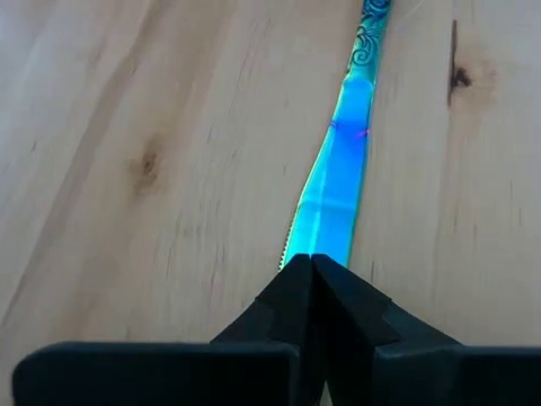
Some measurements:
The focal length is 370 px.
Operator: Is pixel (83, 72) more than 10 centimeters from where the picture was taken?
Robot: yes
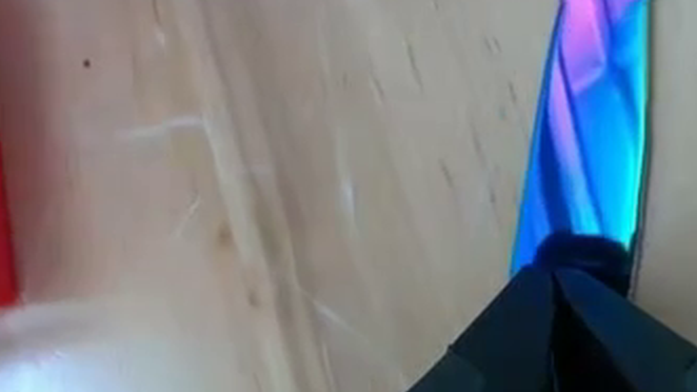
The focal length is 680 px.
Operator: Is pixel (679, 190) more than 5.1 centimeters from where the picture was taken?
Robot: yes
